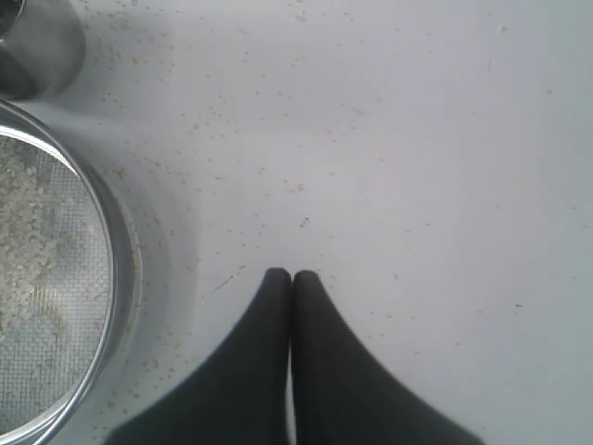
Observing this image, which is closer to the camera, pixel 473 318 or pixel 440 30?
pixel 473 318

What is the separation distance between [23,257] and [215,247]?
4.70 inches

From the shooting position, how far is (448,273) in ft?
0.957

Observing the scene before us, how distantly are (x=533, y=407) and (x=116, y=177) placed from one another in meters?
0.297

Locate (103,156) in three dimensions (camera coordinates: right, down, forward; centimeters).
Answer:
(-12.6, -3.2, 30.2)

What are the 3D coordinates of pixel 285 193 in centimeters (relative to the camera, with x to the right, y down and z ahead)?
(-0.6, -0.8, 29.9)

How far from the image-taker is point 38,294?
0.286 metres

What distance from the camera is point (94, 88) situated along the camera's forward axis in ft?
1.015

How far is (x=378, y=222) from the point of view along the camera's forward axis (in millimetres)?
297

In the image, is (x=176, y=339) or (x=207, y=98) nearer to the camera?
(x=176, y=339)

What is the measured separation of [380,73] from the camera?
313 mm

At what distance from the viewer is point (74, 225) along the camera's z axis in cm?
29.4

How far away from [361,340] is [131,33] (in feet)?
0.839

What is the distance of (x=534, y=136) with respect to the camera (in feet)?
1.006

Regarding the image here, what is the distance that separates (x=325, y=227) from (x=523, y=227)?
12.7 cm

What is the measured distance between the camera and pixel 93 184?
0.269m

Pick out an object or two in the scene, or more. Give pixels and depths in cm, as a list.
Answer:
- wide round steel sieve (120, 269): 27.1 cm
- small shiny steel cup (37, 46): 25.8 cm
- bare white table (445, 139): 30.6 cm
